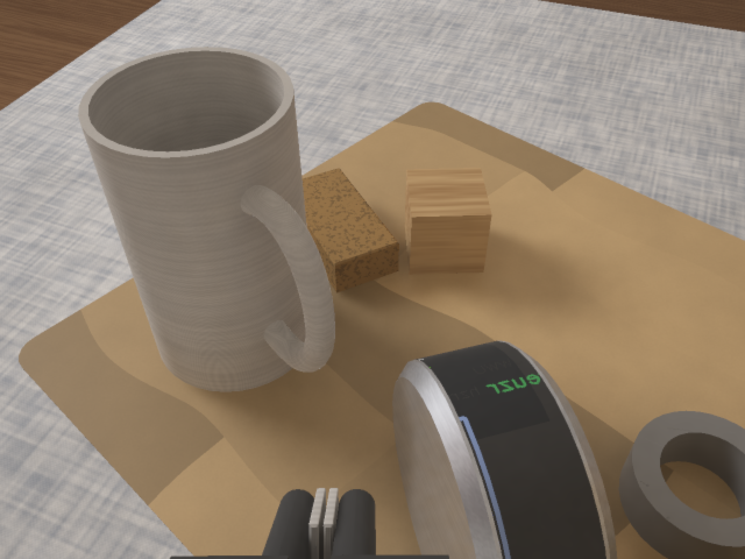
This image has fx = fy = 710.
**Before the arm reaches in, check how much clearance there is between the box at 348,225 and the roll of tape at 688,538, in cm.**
12.9

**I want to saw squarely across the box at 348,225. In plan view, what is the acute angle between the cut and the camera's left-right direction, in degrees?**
26

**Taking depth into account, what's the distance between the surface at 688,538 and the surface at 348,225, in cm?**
18.6

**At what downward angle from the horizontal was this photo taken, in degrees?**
45

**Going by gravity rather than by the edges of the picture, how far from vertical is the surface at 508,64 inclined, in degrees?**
90

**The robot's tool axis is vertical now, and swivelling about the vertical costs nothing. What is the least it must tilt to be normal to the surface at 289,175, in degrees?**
90

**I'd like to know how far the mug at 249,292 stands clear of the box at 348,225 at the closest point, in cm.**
1.3

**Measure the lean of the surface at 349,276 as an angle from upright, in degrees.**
0

